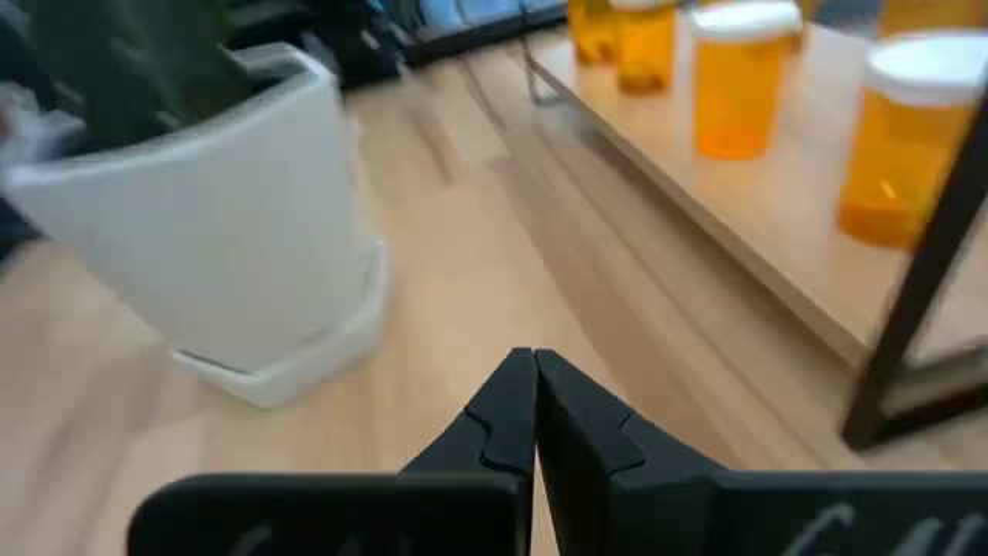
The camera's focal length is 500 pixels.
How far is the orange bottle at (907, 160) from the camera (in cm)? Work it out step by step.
Actual span: about 7.4 cm
Edge pixels: (890, 245), (933, 33)
Apparent span = sqrt((933 - 890)^2 + (245 - 33)^2) = 216 px
Depth = focal length * actual span / apparent span = 500 * 7.4 / 216 = 17.1 cm
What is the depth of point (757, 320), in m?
0.24
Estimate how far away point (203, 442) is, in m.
0.24
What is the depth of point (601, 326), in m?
0.25
